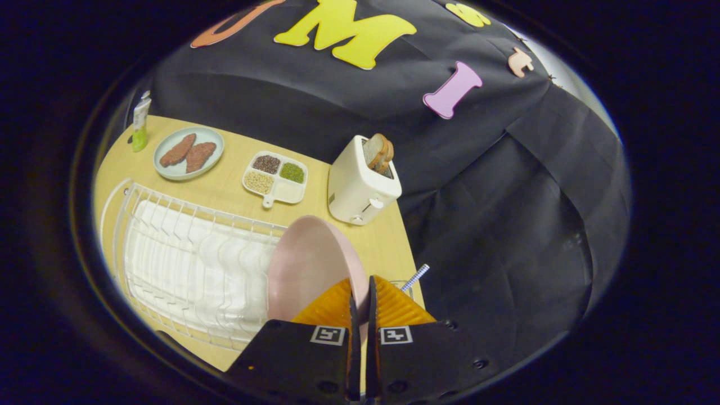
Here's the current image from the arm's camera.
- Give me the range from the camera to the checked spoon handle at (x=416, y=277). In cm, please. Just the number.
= 31.7
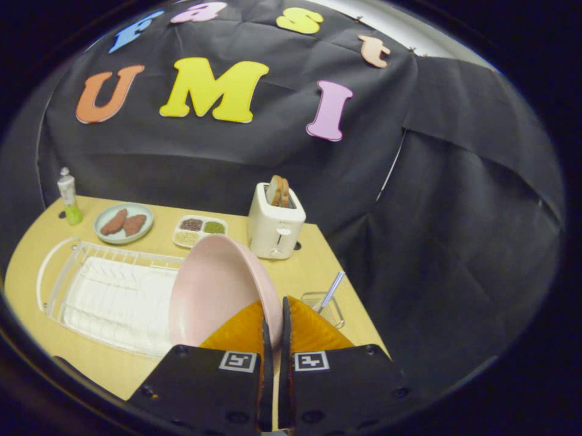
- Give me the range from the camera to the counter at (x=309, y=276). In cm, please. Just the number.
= 54.4
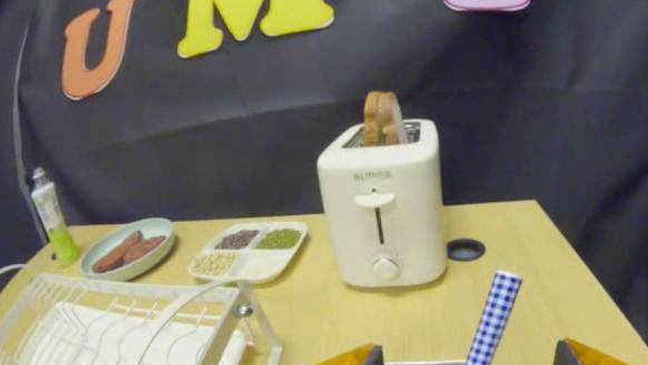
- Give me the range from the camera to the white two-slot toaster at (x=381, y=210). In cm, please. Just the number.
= 33.1
